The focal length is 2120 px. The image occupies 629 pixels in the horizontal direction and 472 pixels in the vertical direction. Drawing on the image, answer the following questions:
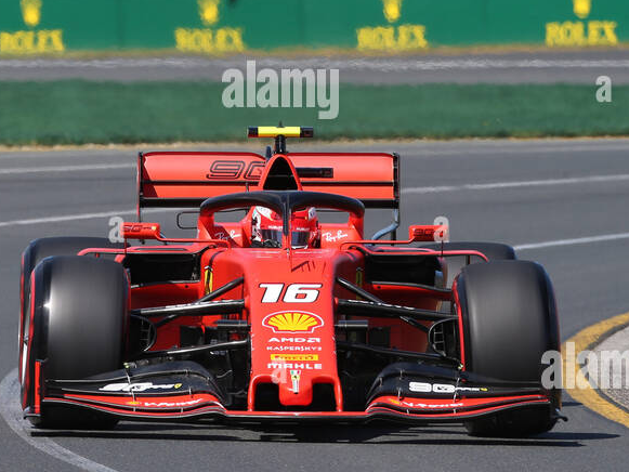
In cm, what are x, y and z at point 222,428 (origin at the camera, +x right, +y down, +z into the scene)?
(-40, 83, 916)

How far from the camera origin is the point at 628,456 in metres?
8.66

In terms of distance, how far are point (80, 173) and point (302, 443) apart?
34.4ft

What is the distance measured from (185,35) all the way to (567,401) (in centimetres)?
1928

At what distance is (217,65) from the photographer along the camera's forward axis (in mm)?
27209

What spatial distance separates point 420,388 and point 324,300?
1.86 ft

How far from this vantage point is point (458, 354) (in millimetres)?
9490

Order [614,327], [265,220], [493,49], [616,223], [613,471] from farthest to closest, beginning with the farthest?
1. [493,49]
2. [616,223]
3. [614,327]
4. [265,220]
5. [613,471]

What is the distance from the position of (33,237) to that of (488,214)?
11.5 feet

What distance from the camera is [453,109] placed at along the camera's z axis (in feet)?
74.5

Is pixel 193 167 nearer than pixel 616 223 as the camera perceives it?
Yes

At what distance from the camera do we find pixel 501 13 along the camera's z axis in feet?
94.0

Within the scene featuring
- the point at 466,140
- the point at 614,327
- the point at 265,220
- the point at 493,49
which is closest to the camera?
the point at 265,220

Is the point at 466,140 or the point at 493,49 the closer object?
the point at 466,140

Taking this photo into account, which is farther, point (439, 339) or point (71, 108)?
point (71, 108)

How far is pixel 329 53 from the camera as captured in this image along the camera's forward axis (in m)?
28.4

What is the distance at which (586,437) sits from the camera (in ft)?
29.8

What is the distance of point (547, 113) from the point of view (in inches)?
889

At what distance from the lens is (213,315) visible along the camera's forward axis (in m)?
9.32

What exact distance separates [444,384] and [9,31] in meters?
21.0

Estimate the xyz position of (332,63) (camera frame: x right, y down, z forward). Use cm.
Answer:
(24, -224, 2737)

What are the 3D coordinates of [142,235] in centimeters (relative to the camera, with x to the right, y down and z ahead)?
(-84, 0, 1026)

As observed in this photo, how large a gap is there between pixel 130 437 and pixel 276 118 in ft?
45.5
